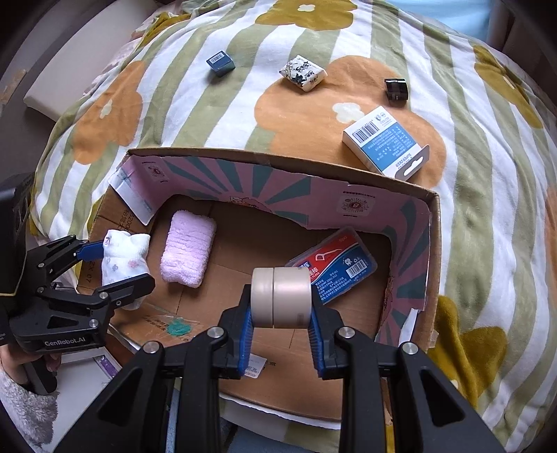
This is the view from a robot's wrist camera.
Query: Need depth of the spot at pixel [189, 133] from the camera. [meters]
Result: ~0.290 m
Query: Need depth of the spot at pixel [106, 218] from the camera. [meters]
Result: ~0.189 m
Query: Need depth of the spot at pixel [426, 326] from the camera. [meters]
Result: ~0.103 m
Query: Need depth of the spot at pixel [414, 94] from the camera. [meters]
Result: ~0.217 m
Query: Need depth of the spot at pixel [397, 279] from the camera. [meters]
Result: ~0.168 m
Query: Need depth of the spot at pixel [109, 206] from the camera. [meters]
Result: ~0.191 m
